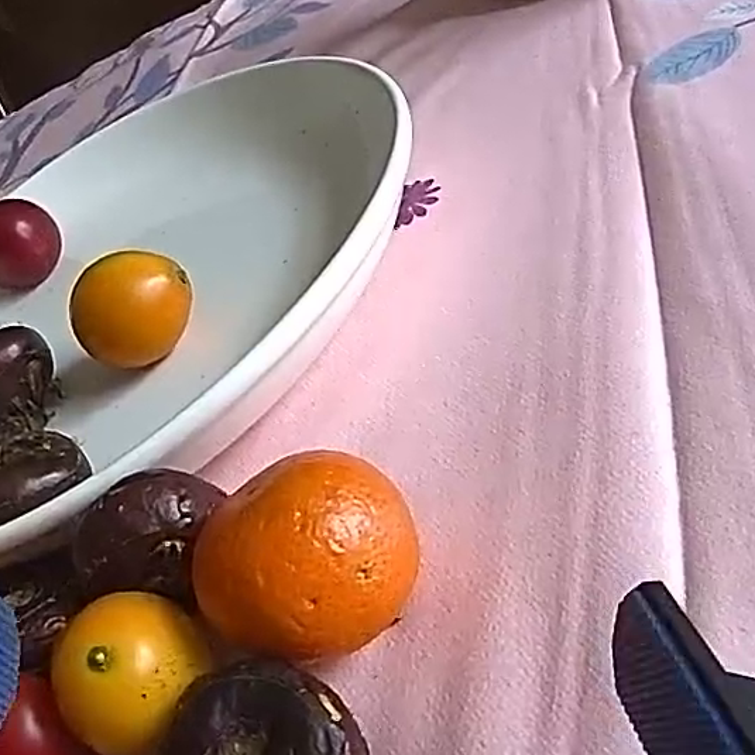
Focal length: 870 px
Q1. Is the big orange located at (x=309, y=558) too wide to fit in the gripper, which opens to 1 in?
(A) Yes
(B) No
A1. (A) Yes

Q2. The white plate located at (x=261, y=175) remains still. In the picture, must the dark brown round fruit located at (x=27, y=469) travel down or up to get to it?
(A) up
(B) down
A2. (A) up

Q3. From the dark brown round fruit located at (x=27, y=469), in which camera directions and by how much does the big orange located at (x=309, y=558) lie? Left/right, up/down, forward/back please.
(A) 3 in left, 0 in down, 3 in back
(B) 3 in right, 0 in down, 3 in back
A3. (B) 3 in right, 0 in down, 3 in back

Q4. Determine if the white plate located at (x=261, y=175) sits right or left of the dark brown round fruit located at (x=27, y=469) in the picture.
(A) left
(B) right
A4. (B) right

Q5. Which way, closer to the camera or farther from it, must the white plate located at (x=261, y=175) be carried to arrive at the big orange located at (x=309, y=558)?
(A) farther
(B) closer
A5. (B) closer

